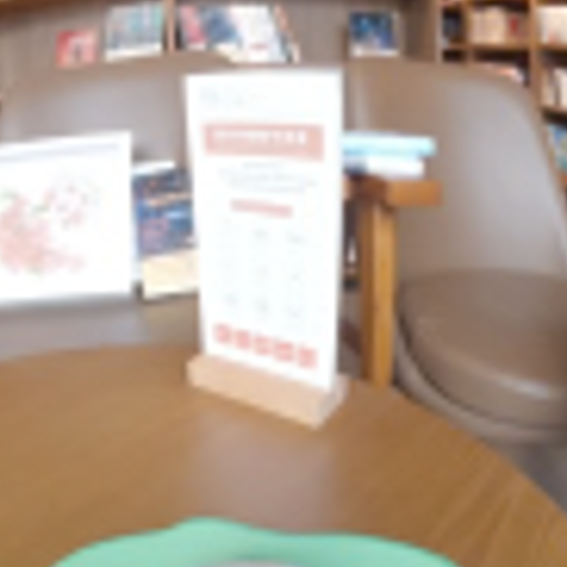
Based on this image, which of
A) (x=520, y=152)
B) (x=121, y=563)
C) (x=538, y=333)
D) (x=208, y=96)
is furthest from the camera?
(x=520, y=152)

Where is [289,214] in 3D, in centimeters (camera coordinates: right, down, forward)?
(0.4, -4.2, 32.6)

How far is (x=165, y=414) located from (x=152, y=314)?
41.8 cm

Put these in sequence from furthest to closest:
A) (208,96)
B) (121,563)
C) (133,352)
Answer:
(133,352)
(208,96)
(121,563)

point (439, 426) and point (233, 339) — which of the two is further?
point (233, 339)

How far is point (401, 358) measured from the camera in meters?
0.778

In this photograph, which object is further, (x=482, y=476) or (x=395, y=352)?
(x=395, y=352)

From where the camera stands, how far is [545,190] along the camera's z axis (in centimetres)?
105.5

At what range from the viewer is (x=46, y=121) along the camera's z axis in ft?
2.959

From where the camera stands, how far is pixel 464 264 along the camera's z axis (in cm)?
100.9

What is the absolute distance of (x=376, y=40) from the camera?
186.4 centimetres

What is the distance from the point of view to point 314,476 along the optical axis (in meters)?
0.298

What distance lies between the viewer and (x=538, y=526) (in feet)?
0.849

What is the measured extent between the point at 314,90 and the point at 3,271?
0.697 meters

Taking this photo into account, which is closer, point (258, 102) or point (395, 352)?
point (258, 102)

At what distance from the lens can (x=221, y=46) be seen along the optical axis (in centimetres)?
168.9

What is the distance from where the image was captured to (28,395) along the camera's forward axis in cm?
37.7

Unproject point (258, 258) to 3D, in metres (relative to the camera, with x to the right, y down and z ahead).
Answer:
(-0.015, -0.017, 0.348)

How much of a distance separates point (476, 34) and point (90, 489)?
3895 millimetres

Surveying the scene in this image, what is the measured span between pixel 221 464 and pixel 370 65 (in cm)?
88.1

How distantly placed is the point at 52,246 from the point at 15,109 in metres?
0.311

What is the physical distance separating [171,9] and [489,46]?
97.35 inches

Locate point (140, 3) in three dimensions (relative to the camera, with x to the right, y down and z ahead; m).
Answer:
(-0.498, -1.101, 1.810)
